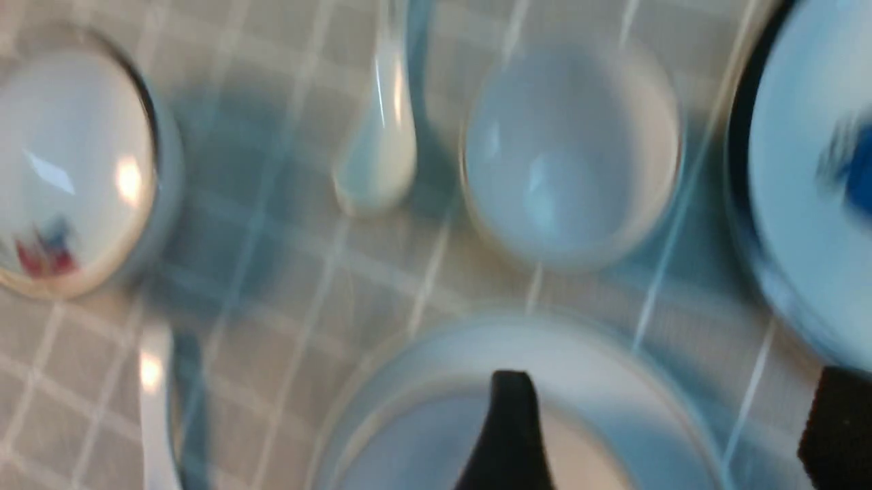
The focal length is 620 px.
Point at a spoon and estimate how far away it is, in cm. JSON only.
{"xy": [373, 175], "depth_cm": 29.3}
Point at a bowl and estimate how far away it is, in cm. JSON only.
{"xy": [92, 172], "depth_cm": 30.6}
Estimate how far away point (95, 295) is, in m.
0.335
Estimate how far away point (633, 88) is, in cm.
27.7
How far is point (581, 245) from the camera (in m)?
0.278
